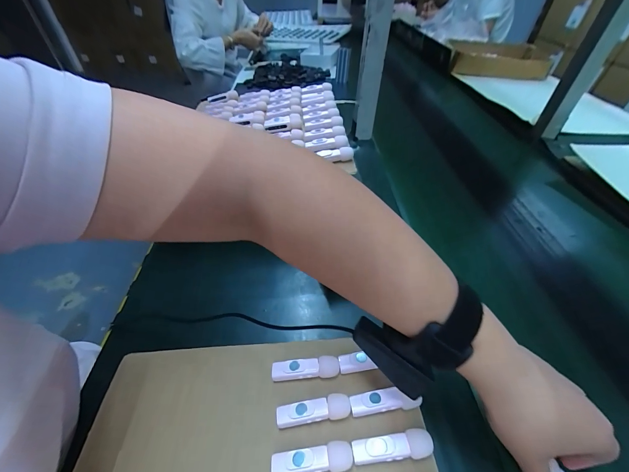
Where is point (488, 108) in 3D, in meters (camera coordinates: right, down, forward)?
(0.490, -0.361, 0.790)

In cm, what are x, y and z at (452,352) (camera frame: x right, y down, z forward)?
(9.0, 7.6, 18.3)

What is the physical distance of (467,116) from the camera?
2.833 feet

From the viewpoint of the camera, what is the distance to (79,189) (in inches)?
5.39

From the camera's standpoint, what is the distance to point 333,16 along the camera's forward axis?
5.830 ft

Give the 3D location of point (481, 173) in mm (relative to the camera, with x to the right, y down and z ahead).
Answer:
(458, -172, 768)

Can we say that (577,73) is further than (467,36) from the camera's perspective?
No

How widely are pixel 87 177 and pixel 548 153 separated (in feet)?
2.71

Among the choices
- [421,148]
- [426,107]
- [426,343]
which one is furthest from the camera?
[426,107]

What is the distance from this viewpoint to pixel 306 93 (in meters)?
0.58

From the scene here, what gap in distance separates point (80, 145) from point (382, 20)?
1.760 ft

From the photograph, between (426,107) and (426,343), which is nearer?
(426,343)

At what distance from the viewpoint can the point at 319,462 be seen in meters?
0.22

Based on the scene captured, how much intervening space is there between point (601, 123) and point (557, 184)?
28.6cm

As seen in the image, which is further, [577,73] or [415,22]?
[415,22]

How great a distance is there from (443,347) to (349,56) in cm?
93.3

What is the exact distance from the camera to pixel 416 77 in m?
1.14

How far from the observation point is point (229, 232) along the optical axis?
191 mm

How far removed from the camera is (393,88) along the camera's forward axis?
1.11m

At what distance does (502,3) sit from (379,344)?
1.83 metres

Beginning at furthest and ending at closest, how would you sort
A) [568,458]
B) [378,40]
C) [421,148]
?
[421,148] > [378,40] > [568,458]

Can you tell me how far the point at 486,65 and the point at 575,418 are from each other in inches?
45.08

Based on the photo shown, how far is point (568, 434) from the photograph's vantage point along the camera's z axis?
19.0cm
